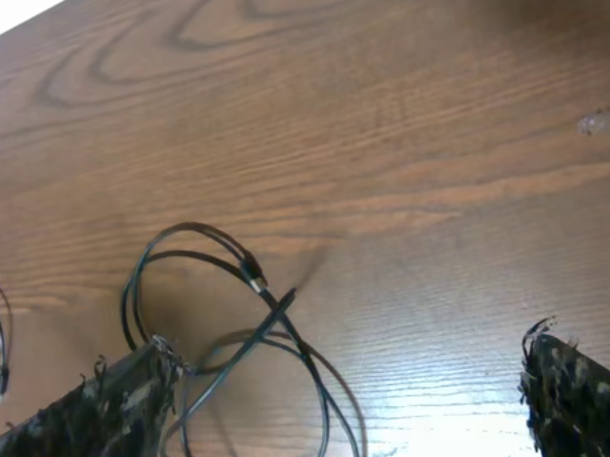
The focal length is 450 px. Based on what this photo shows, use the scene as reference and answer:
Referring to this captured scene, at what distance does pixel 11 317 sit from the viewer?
0.57 metres

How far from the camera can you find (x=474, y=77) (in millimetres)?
353

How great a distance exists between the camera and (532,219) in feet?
1.09

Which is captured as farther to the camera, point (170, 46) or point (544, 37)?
point (170, 46)

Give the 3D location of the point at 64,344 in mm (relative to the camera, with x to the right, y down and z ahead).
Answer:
(-276, 134, 535)

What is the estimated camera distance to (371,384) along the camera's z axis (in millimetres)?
385

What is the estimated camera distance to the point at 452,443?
35.7 cm

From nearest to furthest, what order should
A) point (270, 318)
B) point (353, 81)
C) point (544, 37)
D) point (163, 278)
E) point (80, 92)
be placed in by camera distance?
point (544, 37)
point (353, 81)
point (270, 318)
point (163, 278)
point (80, 92)

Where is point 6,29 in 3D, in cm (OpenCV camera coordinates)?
(-37.2, -24.9, 58.1)

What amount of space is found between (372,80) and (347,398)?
28.1cm

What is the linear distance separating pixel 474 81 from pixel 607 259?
0.561 feet

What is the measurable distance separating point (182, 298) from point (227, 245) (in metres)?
0.08

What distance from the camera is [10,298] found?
57.3cm

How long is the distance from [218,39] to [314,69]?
114 mm

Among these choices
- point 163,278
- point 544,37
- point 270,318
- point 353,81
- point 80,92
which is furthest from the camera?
point 80,92

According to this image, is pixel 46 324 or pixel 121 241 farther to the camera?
pixel 46 324

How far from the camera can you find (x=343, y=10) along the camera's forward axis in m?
0.40

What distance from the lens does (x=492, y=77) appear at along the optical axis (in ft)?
1.14

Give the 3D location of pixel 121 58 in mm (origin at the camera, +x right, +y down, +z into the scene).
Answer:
(-201, -188, 505)

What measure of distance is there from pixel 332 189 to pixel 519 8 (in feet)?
0.69

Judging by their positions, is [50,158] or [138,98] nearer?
[138,98]

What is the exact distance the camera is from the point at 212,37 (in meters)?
0.46

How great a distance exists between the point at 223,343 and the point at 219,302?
0.04 meters
